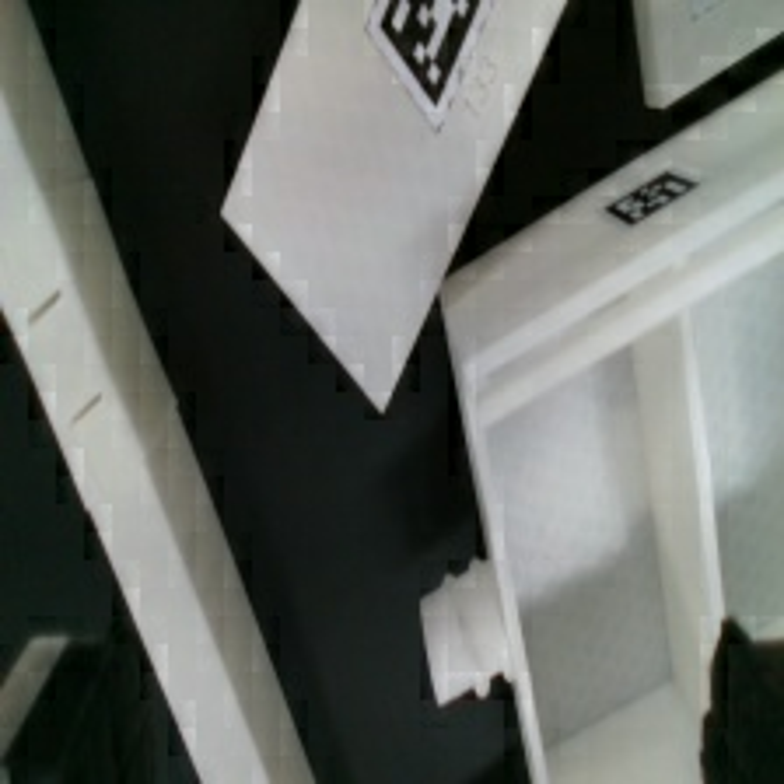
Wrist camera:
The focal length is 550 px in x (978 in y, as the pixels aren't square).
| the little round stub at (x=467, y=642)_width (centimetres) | 2.4 |
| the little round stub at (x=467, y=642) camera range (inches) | 7.0 |
